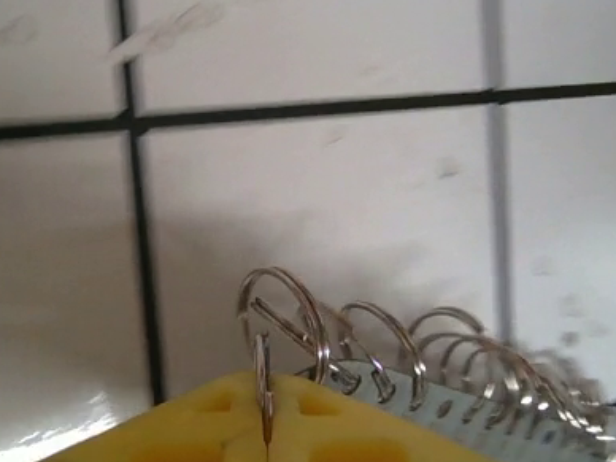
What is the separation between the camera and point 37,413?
0.398 ft

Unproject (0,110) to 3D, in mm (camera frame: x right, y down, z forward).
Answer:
(-57, -22, 111)

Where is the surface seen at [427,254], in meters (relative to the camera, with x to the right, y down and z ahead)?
(0.031, 0.006, 0.166)

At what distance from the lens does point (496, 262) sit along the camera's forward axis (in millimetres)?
179

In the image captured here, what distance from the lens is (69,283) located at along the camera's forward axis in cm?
12.1

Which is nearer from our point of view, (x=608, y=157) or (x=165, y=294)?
(x=165, y=294)

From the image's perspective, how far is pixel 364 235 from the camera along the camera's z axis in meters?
0.155

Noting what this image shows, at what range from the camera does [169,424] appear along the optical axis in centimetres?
7.6

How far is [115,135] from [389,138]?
0.068 meters

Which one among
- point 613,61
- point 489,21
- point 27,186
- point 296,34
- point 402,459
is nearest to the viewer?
point 402,459

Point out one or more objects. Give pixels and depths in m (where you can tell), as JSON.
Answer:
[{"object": "plate", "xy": [491, 408], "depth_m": 0.175}, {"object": "end split ring", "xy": [264, 350]}]

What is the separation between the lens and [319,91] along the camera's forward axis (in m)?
0.144

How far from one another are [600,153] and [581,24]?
39 mm

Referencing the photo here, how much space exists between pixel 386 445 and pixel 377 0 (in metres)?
0.110

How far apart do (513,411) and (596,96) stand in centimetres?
9.5

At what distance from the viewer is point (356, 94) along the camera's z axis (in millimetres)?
150

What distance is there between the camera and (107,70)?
119 millimetres

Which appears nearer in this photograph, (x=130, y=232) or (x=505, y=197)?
(x=130, y=232)
